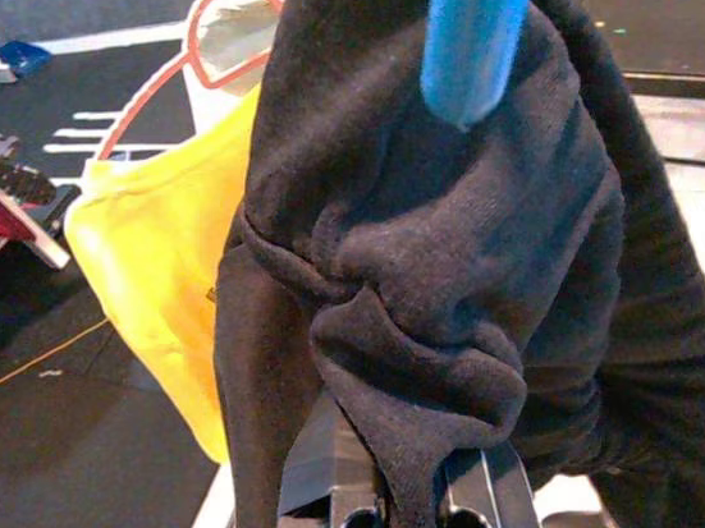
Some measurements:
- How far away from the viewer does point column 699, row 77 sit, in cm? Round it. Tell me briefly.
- Measured from the camera, point column 699, row 77 is 89 centimeters away.
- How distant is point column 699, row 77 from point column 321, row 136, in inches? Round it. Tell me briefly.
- A string stretched from point column 321, row 136 to point column 699, row 77 would measure 41 inches.
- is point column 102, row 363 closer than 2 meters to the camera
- Yes.
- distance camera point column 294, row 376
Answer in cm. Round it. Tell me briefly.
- The range from the camera to point column 294, row 376 is 11 centimeters.
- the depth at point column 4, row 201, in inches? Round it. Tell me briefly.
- Point column 4, row 201 has a depth from the camera of 42 inches.
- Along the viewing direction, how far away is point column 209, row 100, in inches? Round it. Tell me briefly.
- Point column 209, row 100 appears at a camera distance of 20 inches.
